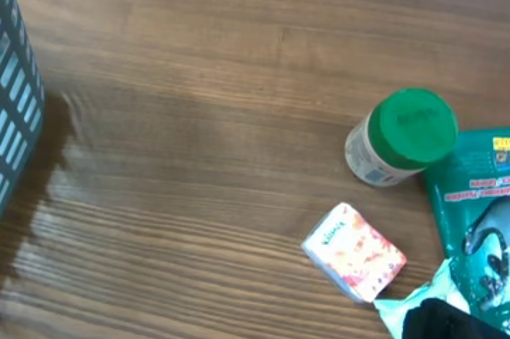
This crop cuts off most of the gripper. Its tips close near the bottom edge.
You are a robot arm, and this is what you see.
The straight-line distance between the gripper tips and the bottle is 0.32 m.
